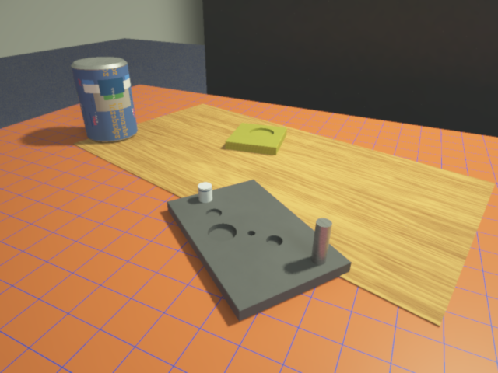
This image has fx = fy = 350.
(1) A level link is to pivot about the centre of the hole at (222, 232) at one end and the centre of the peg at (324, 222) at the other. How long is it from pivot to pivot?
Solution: 3.5 inches
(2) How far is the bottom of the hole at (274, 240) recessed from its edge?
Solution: 0.2 inches
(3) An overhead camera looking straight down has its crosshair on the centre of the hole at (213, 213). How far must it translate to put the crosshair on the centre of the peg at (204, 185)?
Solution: 1.1 inches
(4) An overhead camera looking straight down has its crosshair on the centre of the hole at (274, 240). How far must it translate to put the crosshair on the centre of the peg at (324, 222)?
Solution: 1.7 inches
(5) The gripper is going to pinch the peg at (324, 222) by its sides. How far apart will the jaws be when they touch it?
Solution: 0.5 inches
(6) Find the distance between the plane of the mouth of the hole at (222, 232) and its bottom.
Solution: 0.2 inches
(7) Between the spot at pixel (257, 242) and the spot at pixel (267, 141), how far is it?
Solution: 8.8 inches
